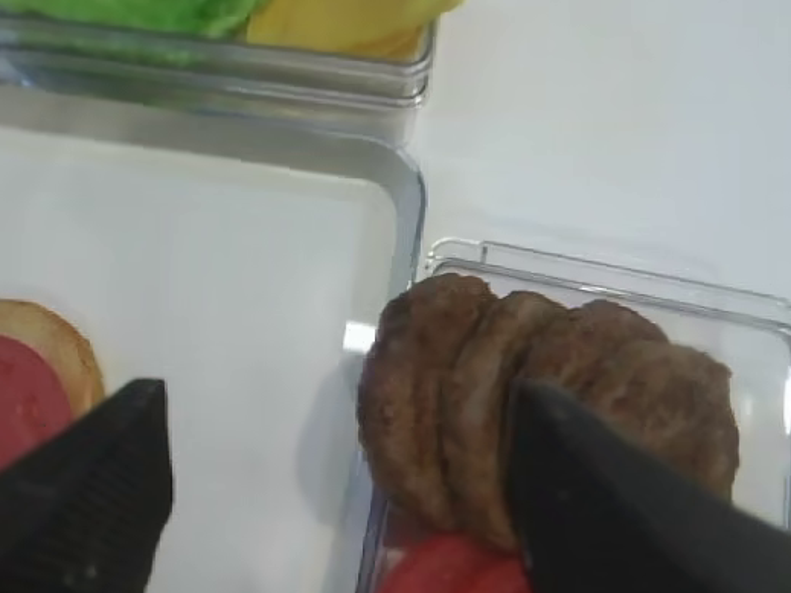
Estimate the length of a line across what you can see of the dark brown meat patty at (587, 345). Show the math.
Actual size ~ 2.0 cm
Opposite edges: (567, 311), (600, 365)
Size in pixels = sqrt((600 - 567)**2 + (365 - 311)**2) = 63 px
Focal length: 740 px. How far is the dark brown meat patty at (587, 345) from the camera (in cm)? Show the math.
Distance = focal length * actual size / size in pixels = 740 * 2.0 / 63 = 23.5 cm
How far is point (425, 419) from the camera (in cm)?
23.7
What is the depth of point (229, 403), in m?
0.302
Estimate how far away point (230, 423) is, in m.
0.300
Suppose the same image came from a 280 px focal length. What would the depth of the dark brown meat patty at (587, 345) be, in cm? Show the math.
Distance = focal length * actual size / size in pixels = 280 * 2.0 / 63 = 8.9 cm
